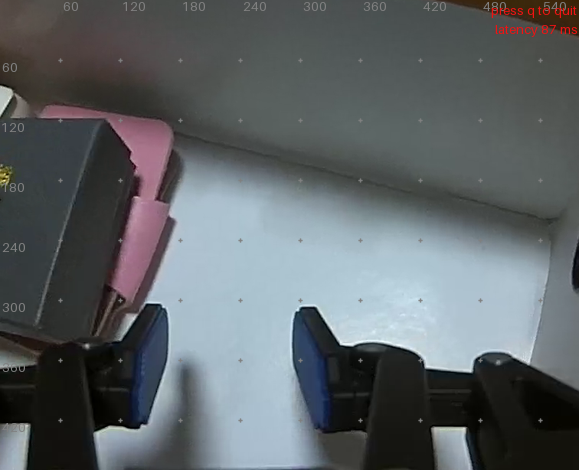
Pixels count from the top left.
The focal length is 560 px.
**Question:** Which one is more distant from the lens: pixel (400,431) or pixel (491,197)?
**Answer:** pixel (491,197)

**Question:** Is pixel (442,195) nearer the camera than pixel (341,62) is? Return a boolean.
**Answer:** false

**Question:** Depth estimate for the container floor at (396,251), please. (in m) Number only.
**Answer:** 0.217

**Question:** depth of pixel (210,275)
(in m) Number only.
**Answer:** 0.222

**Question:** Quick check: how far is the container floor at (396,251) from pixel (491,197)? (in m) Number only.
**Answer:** 0.042

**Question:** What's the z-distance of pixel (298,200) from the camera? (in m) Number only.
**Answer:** 0.229

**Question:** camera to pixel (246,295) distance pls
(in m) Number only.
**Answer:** 0.218

